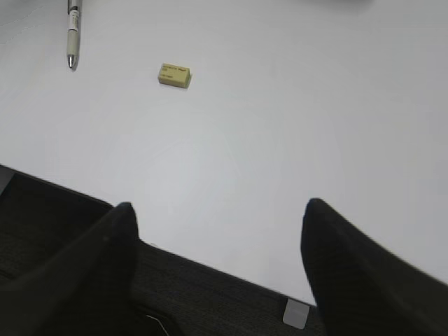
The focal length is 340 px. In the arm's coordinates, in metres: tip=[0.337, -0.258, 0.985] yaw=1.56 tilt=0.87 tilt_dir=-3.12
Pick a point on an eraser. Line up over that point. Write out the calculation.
Eraser: pixel (171, 75)
Spot straight below the gripper: (231, 306)
Error right in the picture ≈ -0.058 m
Error up in the picture ≈ 0.215 m
Picture right, in the arm's axes = (cos(yaw), sin(yaw)) = (cos(1.56), sin(1.56)) = (0.011, 1.000)
Picture up, in the arm's axes = (-sin(yaw), cos(yaw)) = (-1.000, 0.011)
Move = error right × picture right + error up × picture up = -0.058 × (0.011, 1.000) + 0.215 × (-1.000, 0.011) = (-0.216, -0.056) m
New position = tip + move = (0.337, -0.258) + (-0.216, -0.056) = (0.121, -0.314) m
Distance to move = √((-0.216)² + (-0.056)²) = 0.223 m
Already lined up (within 0.02 m)? 0.223 ≥ 0.02, so no
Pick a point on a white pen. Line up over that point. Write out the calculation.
White pen: pixel (72, 45)
Spot straight below the gripper: (231, 306)
Error right in the picture ≈ -0.177 m
Error up in the picture ≈ 0.263 m
Picture right, in the arm's axes = (cos(yaw), sin(yaw)) = (cos(1.56), sin(1.56)) = (0.011, 1.000)
Picture up, in the arm's axes = (-sin(yaw), cos(yaw)) = (-1.000, 0.011)
Move = error right × picture right + error up × picture up = -0.177 × (0.011, 1.000) + 0.263 × (-1.000, 0.011) = (-0.265, -0.174) m
New position = tip + move = (0.337, -0.258) + (-0.265, -0.174) = (0.072, -0.432) m
Distance to move = √((-0.265)² + (-0.174)²) = 0.317 m
Already lined up (within 0.02 m)? 0.317 ≥ 0.02, so no
